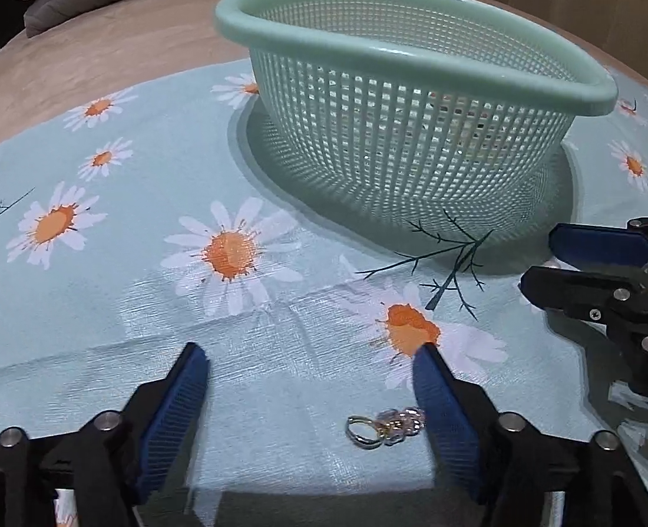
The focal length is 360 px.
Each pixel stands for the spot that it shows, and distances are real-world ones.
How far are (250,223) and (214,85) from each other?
0.14 metres

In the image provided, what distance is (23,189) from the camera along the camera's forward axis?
0.17m

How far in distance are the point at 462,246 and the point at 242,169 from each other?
10.9cm

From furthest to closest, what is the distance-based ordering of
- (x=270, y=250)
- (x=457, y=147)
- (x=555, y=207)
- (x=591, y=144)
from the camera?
(x=591, y=144)
(x=555, y=207)
(x=270, y=250)
(x=457, y=147)

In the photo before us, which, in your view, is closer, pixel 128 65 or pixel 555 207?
pixel 555 207

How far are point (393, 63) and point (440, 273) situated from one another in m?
0.08

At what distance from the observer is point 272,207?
0.15 metres

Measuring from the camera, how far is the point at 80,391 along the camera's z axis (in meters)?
0.10

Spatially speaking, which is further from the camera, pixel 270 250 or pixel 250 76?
pixel 250 76

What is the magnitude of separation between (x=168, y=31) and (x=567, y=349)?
50.3 centimetres

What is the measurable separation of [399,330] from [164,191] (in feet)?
0.41

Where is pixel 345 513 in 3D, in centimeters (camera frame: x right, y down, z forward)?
(0.7, 7.1, 8.5)

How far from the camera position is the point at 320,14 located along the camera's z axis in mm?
213

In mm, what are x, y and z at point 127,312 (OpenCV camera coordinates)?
(-74, 19, 123)

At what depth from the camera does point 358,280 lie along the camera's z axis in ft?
0.44

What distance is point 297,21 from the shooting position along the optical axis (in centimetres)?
20.4

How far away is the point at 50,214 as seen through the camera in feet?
0.51

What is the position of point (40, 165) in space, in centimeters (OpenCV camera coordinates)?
(-19.2, -6.6, 18.5)

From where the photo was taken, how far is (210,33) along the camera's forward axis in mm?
333

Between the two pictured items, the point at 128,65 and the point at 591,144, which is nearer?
the point at 591,144

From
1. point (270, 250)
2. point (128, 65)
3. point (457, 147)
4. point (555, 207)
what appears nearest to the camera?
point (457, 147)

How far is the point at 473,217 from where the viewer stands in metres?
0.16

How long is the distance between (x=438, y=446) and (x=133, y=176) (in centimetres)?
18.4
